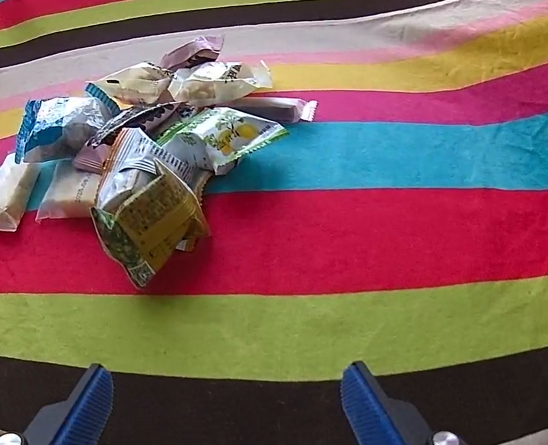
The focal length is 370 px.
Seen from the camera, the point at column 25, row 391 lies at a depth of 0.153 meters.
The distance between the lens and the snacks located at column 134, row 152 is 0.199 meters.
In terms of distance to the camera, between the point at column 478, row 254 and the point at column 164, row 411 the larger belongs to the point at column 478, row 254.
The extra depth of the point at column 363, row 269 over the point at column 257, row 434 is 0.047 meters.
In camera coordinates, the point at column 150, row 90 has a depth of 0.248 meters.
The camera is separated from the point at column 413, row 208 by 0.213 meters.
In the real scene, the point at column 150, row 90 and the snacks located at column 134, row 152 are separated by 0.076 meters, point to point.
